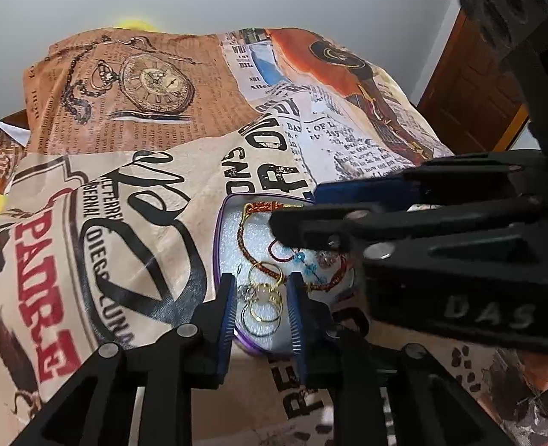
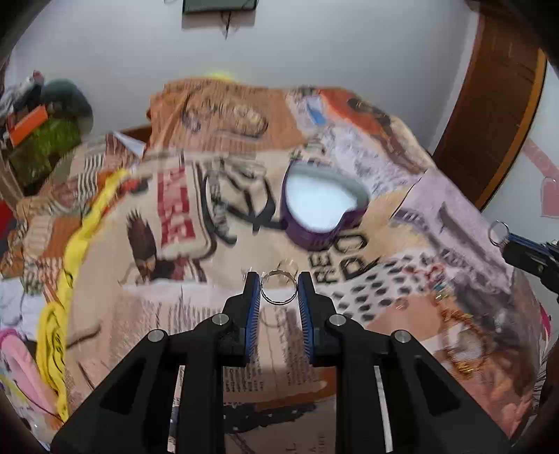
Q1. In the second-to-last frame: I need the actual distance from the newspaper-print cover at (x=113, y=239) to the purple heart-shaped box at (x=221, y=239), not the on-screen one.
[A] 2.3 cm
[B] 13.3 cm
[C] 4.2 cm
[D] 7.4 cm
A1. D

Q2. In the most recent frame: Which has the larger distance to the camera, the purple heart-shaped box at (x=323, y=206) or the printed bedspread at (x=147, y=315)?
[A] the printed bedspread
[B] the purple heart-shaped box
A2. B

